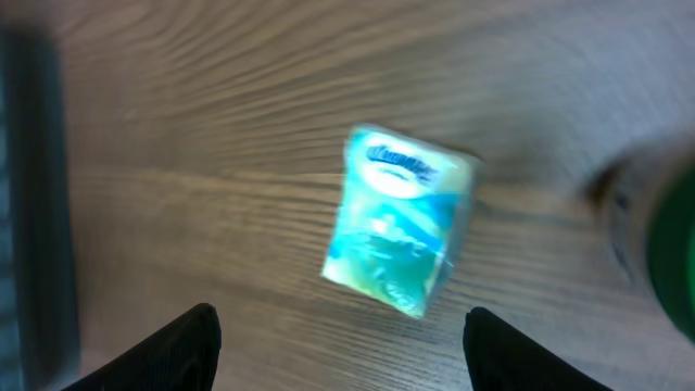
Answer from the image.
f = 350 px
Q: how far are the fingertips from the green lid located at <671, 228>?
[a] 3.2 in
[b] 1.9 in
[c] 5.3 in
Answer:
c
